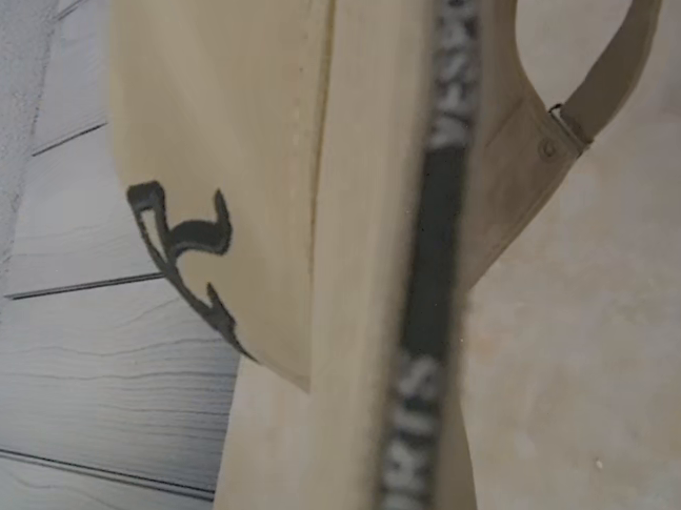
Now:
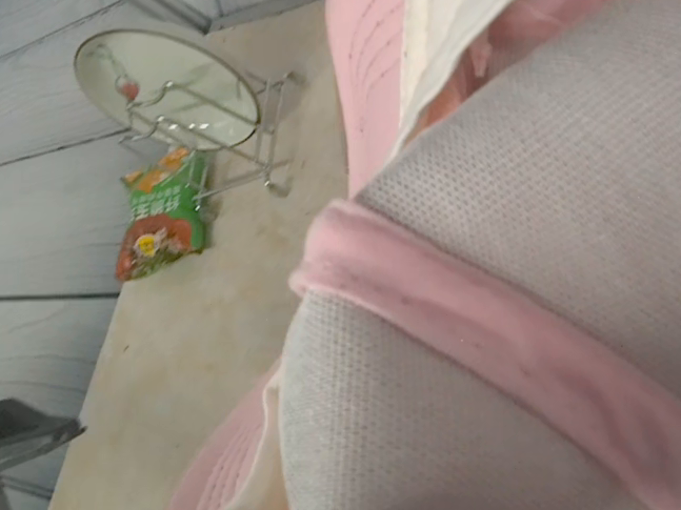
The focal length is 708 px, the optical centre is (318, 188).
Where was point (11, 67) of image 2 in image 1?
[97, 7]
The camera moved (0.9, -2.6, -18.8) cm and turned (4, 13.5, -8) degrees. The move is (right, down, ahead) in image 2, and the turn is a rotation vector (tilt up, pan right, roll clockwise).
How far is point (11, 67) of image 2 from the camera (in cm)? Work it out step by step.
Same point in image 1: (97, 7)
Lens distortion: small, but non-square pixels can throw off triangulation
Estimated depth ≈ 81.1 cm
